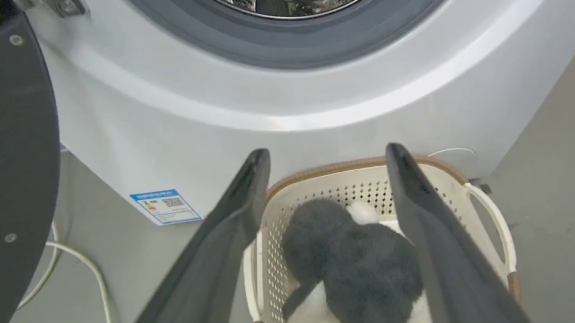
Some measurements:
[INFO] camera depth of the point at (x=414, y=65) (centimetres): 31.8
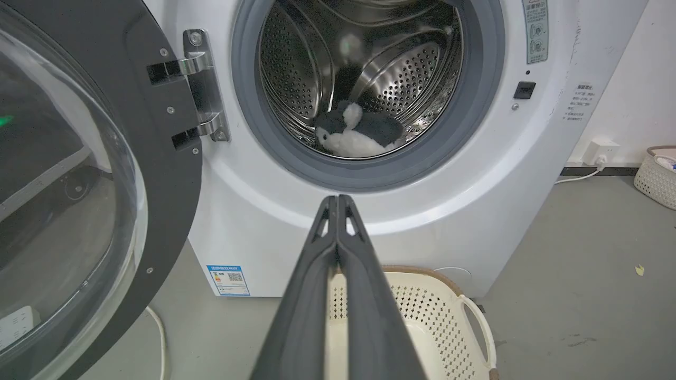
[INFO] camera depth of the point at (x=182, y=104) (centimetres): 28.5
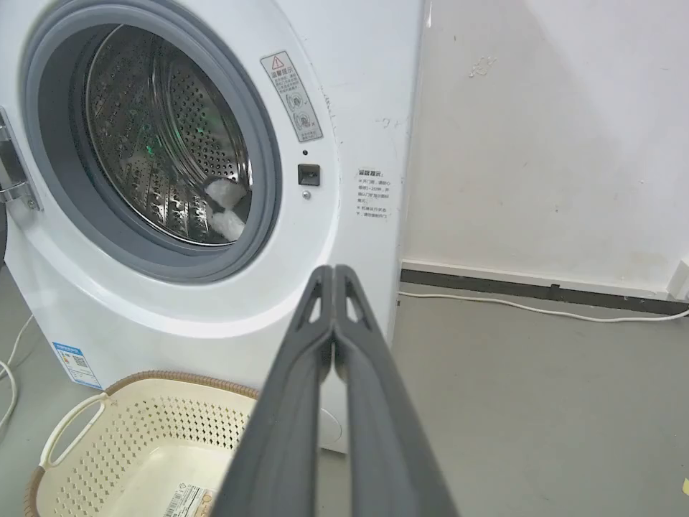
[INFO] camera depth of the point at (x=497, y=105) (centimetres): 75.5
